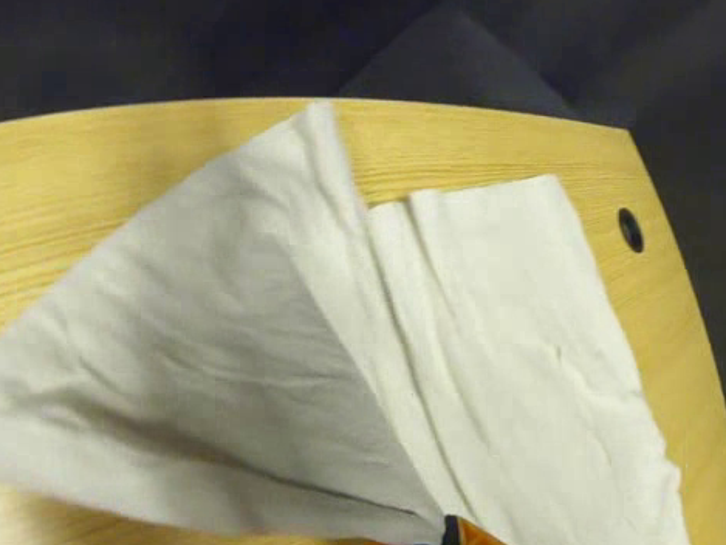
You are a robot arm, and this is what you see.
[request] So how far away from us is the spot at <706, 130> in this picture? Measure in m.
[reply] 0.50
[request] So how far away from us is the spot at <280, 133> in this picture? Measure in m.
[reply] 0.28
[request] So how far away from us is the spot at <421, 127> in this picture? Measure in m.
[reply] 0.37
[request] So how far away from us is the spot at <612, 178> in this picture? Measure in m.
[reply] 0.53
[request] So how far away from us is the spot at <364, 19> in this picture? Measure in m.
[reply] 0.56
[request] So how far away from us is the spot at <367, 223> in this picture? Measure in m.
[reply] 0.29
